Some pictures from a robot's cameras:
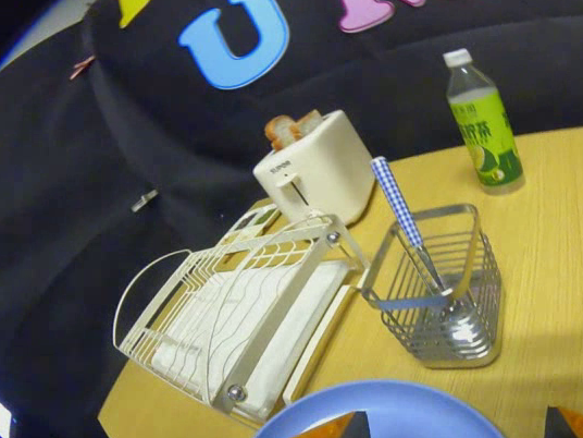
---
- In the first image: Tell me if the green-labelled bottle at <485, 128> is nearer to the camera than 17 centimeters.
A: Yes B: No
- B
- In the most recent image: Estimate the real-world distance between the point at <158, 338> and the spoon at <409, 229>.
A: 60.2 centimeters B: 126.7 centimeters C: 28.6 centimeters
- A
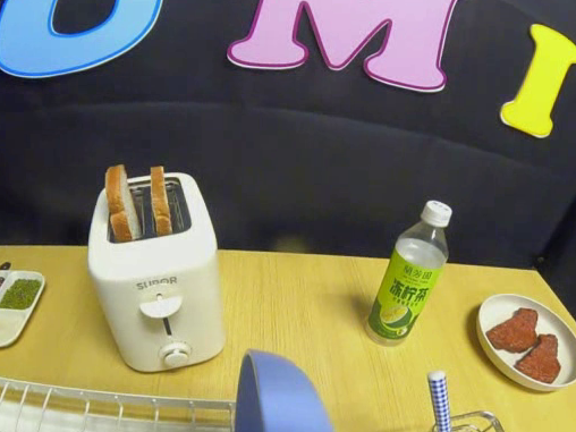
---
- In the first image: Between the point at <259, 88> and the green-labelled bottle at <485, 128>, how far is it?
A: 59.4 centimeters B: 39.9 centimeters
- A
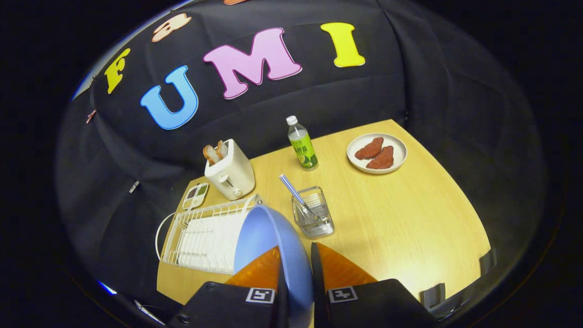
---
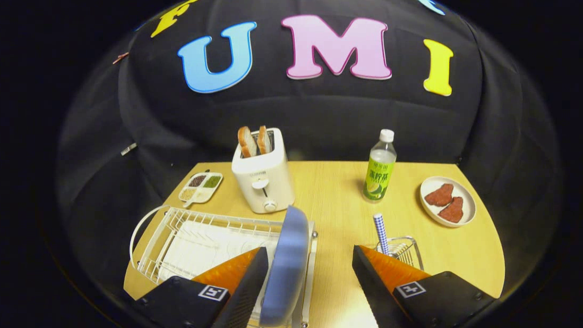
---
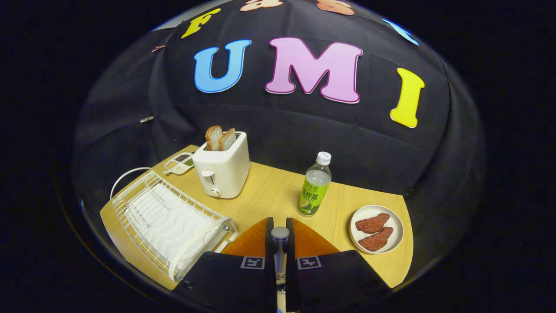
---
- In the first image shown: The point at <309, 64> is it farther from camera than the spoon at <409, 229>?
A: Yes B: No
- A
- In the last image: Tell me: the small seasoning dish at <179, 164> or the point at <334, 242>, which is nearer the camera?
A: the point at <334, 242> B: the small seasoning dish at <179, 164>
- A
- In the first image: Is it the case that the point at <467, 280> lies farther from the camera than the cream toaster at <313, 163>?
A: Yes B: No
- B
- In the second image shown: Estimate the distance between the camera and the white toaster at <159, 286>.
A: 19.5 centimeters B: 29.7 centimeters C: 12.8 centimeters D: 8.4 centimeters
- B
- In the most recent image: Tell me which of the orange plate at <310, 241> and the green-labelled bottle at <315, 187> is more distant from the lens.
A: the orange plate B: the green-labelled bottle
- B
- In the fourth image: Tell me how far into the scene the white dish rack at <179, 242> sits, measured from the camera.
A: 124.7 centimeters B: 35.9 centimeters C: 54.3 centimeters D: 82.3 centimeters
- B
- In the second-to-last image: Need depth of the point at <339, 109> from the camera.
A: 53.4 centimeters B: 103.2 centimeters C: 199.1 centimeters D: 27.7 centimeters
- A
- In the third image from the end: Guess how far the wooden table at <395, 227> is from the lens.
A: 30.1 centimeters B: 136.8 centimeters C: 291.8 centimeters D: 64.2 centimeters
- A
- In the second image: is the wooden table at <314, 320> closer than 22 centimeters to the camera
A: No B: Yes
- A
